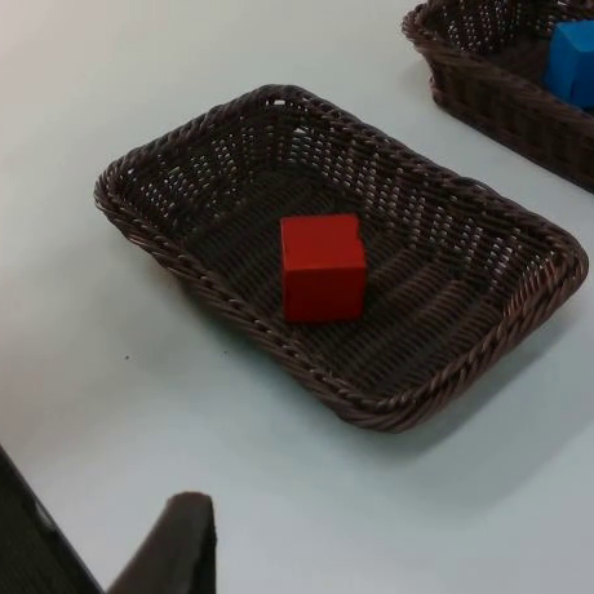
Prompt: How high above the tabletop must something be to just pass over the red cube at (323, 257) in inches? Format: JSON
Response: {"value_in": 2.4}

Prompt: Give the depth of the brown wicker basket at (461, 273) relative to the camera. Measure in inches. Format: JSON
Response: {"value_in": 20.8}

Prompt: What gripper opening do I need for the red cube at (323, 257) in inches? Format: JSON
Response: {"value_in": 1.9}

